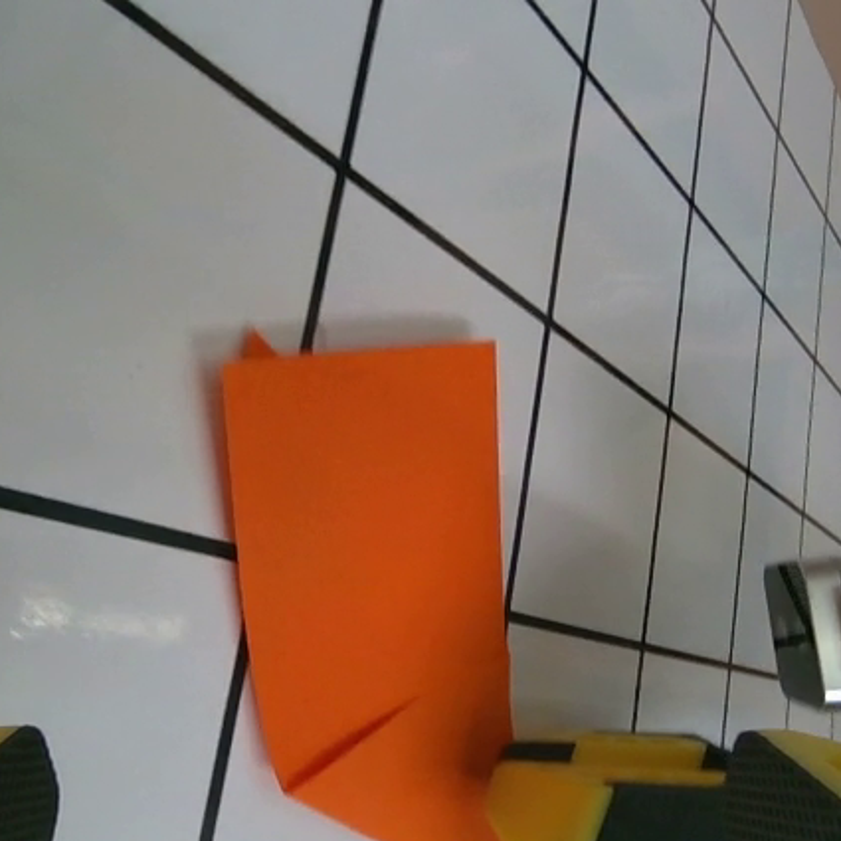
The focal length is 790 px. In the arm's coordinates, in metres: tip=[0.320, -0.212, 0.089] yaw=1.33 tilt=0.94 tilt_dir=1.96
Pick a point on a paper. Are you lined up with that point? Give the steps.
Paper: at (373, 576)
Going straight down, the gripper lands at: (75, 670)
Gap right in the image ≈ 0.076 m
Gap up in the image ≈ 0.013 m
Image right, in the arm's axes = (cos(yaw), sin(yaw)) = (cos(1.33), sin(1.33)) = (0.238, 0.971)
Image up, in the arm's axes = (-sin(yaw), cos(yaw)) = (-0.971, 0.238)
Move = gap right * image right + gap up * image up = 0.076 * (0.238, 0.971) + 0.013 * (-0.971, 0.238) = (0.005, 0.077) m
New position = tip + move = (0.320, -0.212) + (0.005, 0.077) = (0.325, -0.135) m
Distance to move = sqrt(0.005^2 + 0.077^2) = 0.077 m
Lined up (within 0.02 m)? 0.077 >= 0.02, so no
